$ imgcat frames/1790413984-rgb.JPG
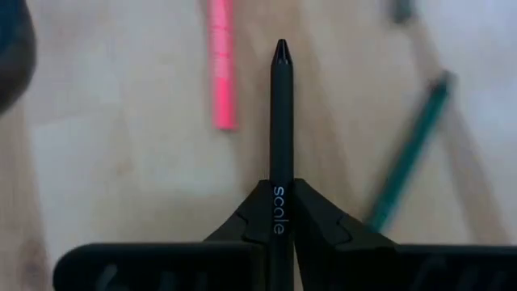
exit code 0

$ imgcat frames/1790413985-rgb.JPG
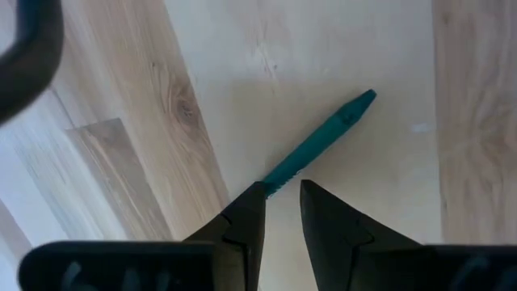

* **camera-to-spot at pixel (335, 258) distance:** 68 mm
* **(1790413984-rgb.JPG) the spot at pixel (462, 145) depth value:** 115 mm
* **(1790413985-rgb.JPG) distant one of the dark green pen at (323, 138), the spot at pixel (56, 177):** the spot at pixel (56, 177)
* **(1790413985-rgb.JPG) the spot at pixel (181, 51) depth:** 105 mm
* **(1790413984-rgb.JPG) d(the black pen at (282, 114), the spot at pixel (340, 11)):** 60 mm
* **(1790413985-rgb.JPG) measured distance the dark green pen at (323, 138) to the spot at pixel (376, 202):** 36 mm
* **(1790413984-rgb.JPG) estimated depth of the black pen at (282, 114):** 105 mm
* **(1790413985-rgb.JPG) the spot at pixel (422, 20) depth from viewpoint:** 81 mm
